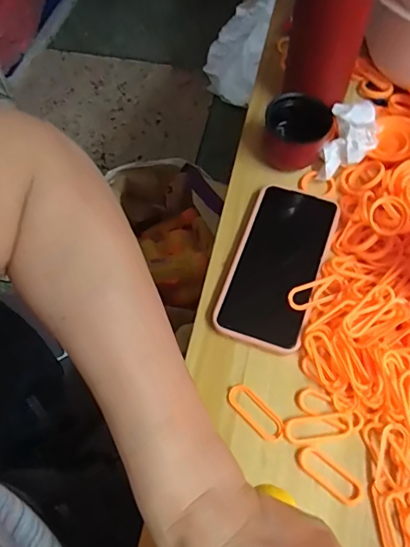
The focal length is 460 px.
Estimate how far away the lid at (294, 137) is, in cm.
45.5
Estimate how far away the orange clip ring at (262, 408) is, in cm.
37.5
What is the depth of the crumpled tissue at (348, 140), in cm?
46.6
